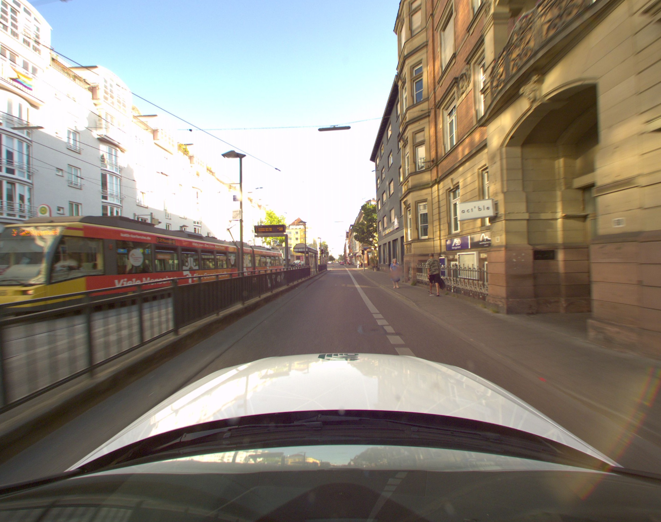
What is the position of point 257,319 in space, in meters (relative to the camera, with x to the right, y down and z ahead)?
(-2.11, 1.62, 6.76)

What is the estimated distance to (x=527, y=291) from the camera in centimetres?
667

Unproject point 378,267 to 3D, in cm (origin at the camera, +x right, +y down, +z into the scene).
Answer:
(591, 105, 3356)

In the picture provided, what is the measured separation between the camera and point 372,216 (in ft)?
139

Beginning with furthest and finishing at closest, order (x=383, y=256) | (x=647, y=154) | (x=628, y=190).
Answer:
1. (x=383, y=256)
2. (x=628, y=190)
3. (x=647, y=154)

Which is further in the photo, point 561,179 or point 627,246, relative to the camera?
point 561,179

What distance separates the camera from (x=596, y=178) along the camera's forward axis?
14.2ft

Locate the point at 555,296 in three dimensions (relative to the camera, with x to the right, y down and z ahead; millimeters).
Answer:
(5991, 1005, 6731)

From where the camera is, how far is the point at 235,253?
19.0 meters

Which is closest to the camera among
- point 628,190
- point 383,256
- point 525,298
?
point 628,190

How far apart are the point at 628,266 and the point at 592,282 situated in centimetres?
62

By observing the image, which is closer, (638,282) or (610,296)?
(638,282)

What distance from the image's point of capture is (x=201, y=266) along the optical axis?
565 inches

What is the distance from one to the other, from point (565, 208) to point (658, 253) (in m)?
3.88

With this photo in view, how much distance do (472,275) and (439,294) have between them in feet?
5.15

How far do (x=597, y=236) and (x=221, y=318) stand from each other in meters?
7.51

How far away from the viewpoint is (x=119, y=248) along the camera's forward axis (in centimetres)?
909

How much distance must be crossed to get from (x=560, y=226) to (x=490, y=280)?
224 cm

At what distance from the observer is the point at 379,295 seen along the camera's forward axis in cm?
1117

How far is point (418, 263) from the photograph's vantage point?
14.2m

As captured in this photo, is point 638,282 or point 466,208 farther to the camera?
point 466,208

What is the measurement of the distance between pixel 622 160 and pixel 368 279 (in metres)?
17.1

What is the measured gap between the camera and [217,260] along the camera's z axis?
16.3 metres
